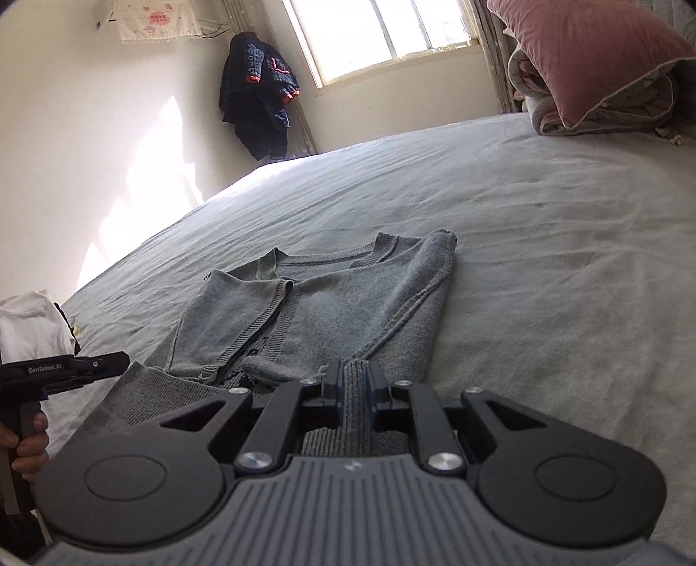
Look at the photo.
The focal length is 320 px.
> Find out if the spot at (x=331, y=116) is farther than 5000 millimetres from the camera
Nope.
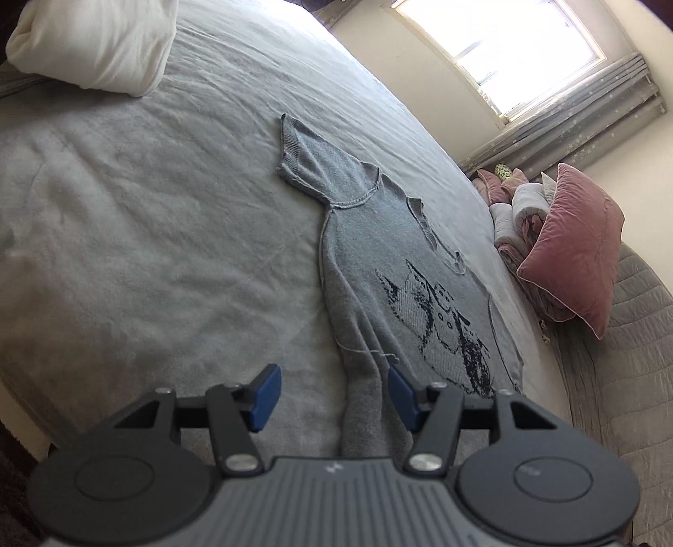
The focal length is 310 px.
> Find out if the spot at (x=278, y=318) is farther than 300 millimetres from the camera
Nope.
